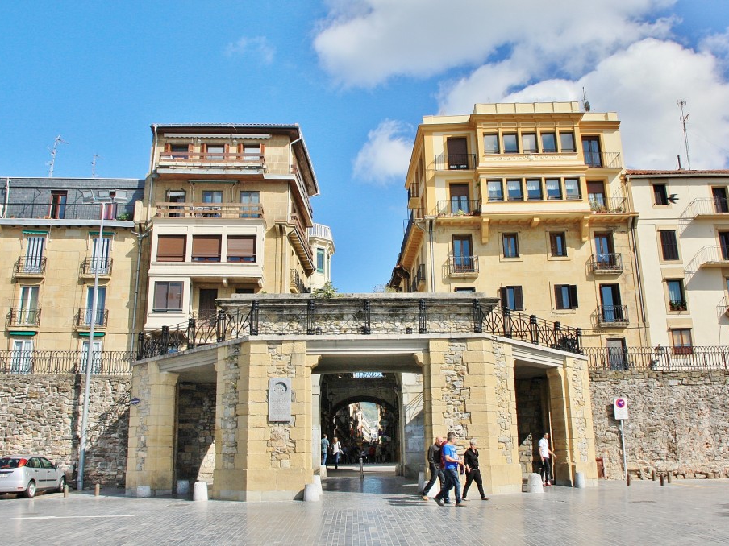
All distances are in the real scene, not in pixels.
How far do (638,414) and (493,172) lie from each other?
46.6ft

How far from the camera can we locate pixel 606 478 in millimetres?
25615

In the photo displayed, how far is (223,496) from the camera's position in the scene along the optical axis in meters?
18.2

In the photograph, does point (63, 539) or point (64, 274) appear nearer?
point (63, 539)

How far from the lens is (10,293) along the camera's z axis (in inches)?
1322

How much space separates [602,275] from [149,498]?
2415 cm

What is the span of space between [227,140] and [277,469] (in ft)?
73.3

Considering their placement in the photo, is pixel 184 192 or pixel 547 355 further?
pixel 184 192

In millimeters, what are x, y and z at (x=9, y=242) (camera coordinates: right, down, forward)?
(-18617, -1585, 34270)

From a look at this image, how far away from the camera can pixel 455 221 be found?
34140 mm

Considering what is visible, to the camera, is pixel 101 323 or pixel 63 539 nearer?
pixel 63 539

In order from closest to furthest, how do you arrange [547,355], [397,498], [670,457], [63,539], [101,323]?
[63,539] → [397,498] → [547,355] → [670,457] → [101,323]

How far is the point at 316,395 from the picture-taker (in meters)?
26.8

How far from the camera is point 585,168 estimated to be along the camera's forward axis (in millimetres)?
33864

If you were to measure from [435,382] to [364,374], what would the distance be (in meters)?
21.1

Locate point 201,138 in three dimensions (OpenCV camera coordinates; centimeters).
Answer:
(-892, -734, 3554)

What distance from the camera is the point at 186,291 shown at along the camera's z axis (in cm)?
3229

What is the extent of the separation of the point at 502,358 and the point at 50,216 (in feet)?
88.0

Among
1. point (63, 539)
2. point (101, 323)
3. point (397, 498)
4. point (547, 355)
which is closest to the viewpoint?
point (63, 539)

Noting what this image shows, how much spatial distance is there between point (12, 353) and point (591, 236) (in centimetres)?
3014

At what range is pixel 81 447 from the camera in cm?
2586

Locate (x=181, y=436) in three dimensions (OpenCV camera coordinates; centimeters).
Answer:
(-671, 600, 2390)

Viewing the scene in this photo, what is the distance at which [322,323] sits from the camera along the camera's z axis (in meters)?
19.3
